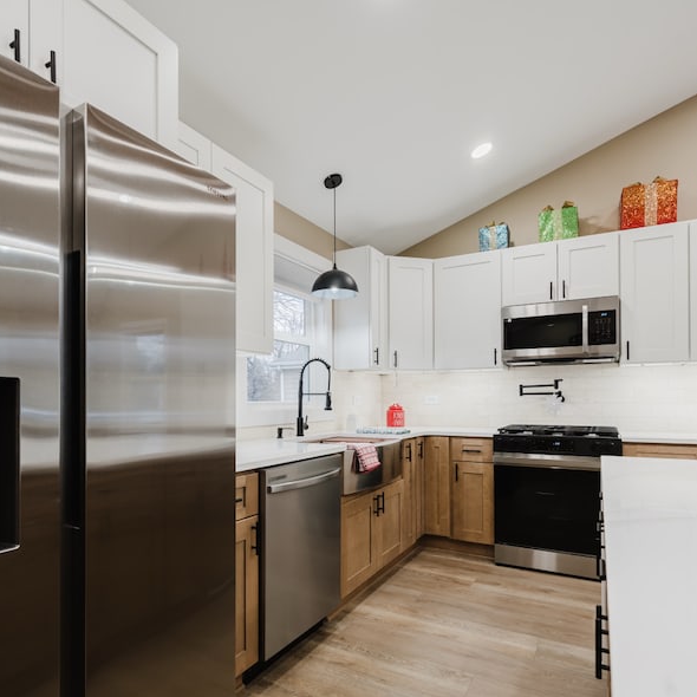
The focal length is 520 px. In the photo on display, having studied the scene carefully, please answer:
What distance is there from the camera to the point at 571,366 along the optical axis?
4.17 meters

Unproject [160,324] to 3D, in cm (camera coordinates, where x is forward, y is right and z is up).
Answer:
(135, -50, 6)

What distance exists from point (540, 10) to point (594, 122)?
55.5 inches

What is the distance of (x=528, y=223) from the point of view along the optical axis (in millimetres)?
4369

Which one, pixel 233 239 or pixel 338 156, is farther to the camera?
pixel 338 156

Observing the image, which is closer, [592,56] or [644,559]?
[644,559]

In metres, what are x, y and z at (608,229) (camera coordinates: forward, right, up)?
(4.08, 2.02, 0.92)

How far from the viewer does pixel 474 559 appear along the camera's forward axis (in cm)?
379

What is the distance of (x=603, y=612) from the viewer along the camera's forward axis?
5.30ft

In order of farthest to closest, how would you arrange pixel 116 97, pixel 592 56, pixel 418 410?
pixel 418 410
pixel 592 56
pixel 116 97

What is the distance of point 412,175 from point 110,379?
122 inches

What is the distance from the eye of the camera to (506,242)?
427cm

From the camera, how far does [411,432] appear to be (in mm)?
3940

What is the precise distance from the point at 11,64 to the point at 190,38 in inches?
56.0

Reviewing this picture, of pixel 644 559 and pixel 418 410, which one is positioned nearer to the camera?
pixel 644 559

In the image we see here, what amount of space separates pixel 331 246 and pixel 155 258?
294 cm

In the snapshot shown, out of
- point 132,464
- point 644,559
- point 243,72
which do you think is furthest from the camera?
point 243,72

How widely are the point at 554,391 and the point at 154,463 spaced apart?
11.9 ft

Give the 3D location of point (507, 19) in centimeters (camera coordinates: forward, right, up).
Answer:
(268, 81, 167)

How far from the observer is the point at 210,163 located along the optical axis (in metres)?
2.27

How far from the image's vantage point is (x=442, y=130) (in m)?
3.40

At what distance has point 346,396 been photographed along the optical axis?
4.32 meters

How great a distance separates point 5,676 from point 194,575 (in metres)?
0.53
